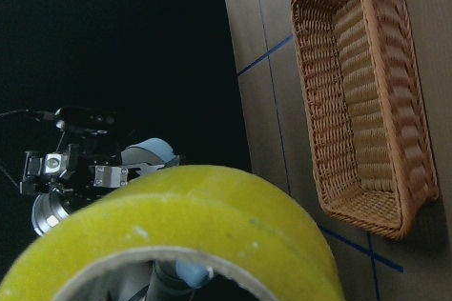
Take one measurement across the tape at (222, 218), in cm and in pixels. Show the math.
Actual size ≈ 8.0 cm
Edges: (27, 250), (329, 250)
Size in pixels = 329 - 27 = 302 px
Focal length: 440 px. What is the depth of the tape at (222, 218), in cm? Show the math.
Distance from the camera = focal length * actual size / size in pixels = 440 * 8.0 / 302 = 11.7 cm
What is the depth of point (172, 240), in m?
0.10
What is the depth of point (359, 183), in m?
0.67
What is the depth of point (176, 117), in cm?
144.8
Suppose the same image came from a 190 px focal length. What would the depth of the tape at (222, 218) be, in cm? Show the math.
Distance from the camera = focal length * actual size / size in pixels = 190 * 8.0 / 302 = 5.0 cm
